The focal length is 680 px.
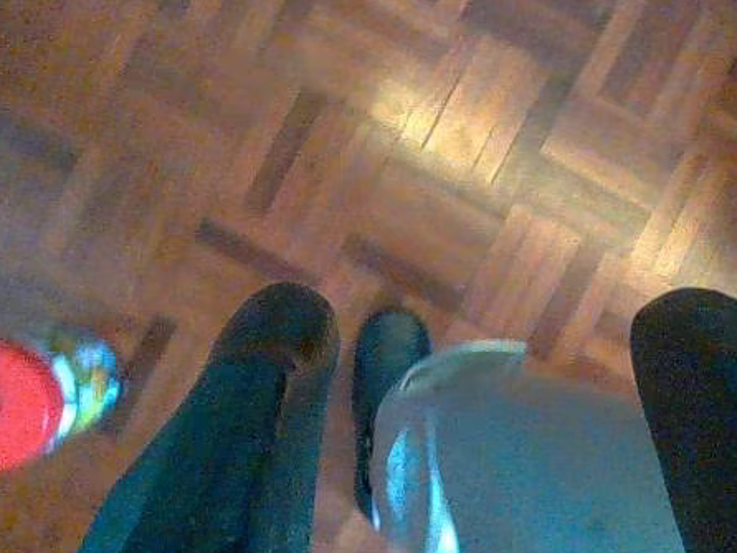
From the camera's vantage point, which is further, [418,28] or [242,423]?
[418,28]

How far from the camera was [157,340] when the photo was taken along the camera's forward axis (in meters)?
0.64

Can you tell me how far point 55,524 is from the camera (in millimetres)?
644

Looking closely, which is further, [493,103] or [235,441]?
[493,103]

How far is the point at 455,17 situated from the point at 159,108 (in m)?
0.29

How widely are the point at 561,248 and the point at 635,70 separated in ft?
0.62

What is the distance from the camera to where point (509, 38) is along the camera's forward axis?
625 mm

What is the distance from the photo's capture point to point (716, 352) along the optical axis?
7.6cm

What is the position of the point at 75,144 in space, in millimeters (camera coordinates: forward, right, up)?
(640, -266, 120)

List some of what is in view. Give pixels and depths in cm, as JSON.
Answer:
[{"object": "red cap", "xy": [4, 403], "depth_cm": 53.3}]

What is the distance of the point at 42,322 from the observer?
2.115 feet

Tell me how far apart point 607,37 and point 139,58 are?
17.26 inches

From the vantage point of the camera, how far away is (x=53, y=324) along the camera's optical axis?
0.65 metres

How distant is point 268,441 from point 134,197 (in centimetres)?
61.6

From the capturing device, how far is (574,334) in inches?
25.16

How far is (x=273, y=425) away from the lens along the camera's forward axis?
2.70 inches

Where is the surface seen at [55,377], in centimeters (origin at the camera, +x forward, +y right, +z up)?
(55.7, -24.8, -8.1)

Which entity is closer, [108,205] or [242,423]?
[242,423]
